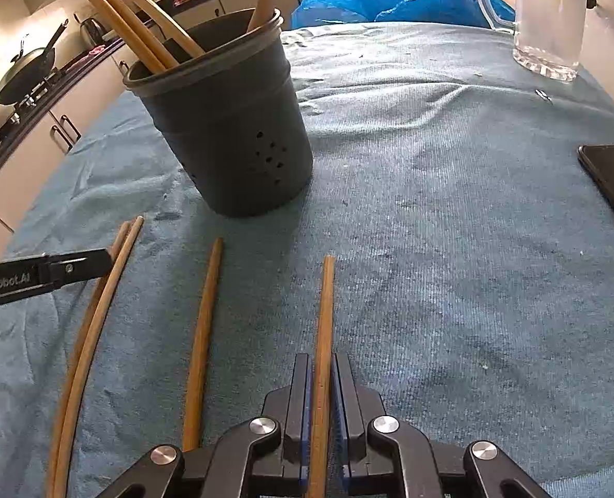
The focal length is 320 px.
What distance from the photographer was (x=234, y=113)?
0.129 meters

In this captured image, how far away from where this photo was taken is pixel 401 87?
0.765 ft

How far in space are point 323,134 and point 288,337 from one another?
5.65 inches

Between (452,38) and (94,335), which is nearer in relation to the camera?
(94,335)

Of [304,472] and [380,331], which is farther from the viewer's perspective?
[380,331]

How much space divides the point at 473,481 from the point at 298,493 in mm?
43

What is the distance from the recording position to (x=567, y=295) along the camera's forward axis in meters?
0.113

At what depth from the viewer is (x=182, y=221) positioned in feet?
0.649

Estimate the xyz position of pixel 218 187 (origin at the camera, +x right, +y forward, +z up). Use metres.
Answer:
(-0.048, 0.168, 0.034)

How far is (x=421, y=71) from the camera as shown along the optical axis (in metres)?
0.246

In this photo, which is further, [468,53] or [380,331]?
[468,53]

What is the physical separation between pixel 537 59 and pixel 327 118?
248 mm

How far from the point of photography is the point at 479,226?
0.146 meters

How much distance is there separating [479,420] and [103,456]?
0.185 m

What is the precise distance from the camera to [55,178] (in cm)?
33.5

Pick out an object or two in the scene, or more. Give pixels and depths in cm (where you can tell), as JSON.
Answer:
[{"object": "towel", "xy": [426, 233], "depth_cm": 15.1}, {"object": "dark grey utensil holder", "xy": [226, 128], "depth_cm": 13.4}, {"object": "chopstick", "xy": [324, 314], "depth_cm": 13.3}, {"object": "clear glass jug", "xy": [545, 9]}]

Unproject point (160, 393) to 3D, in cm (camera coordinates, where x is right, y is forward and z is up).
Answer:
(-7.3, 13.3, -6.9)

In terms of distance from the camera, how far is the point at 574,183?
14.6 centimetres
